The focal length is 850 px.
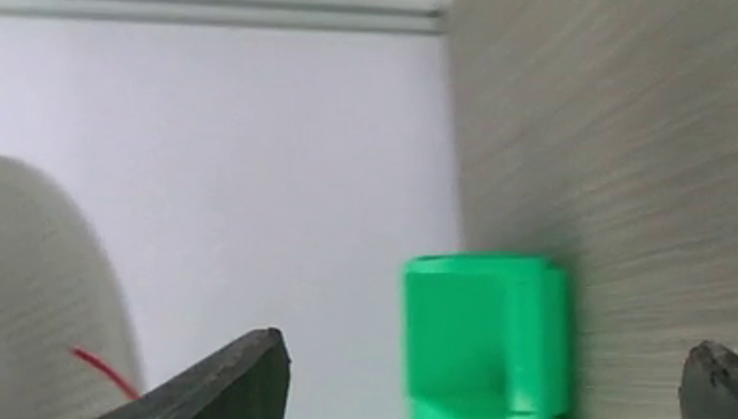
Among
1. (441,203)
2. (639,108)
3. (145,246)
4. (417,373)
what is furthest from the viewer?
(441,203)

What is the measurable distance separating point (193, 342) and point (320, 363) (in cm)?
12.2

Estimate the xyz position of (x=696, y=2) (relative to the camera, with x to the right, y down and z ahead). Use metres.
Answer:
(0.169, -0.107, 0.421)

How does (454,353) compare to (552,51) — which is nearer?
(552,51)

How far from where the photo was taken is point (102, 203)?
835mm

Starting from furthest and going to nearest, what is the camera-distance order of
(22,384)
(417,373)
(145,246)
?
1. (145,246)
2. (417,373)
3. (22,384)

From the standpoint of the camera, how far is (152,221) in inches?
33.13

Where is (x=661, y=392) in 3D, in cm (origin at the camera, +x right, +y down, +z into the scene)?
(16.6, 10.4, 45.7)

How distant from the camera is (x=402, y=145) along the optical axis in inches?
35.57

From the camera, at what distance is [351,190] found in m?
0.89

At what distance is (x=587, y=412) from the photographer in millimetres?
551

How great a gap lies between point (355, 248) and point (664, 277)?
0.46 m

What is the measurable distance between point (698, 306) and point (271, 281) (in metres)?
0.51

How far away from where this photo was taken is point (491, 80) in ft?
2.37

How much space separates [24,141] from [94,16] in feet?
0.44

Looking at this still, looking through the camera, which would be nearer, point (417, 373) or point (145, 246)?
point (417, 373)

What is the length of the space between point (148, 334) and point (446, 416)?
34.5 cm

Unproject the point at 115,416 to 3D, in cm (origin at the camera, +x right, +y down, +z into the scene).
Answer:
(-3.1, 2.6, 11.0)

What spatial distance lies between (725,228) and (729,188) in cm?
2.0

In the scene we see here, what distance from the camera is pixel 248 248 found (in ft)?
2.81

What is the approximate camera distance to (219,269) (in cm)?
84.6

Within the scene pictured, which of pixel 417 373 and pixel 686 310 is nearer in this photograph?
pixel 686 310

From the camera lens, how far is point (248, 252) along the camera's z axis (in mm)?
855
